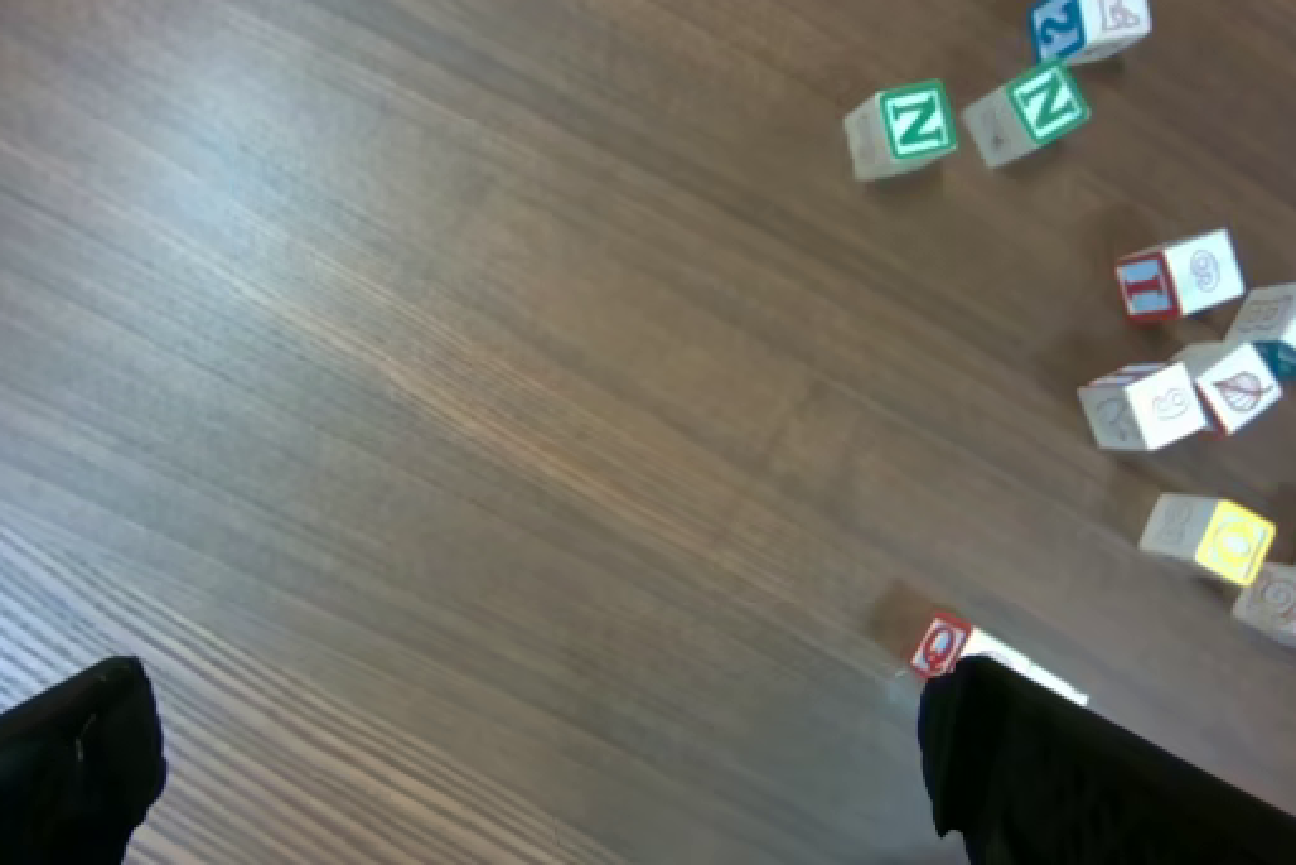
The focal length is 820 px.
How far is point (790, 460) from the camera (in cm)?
35.8
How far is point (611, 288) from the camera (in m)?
0.351
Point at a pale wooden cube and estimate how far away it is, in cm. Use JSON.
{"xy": [1143, 407], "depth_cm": 34.1}
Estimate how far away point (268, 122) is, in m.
0.338
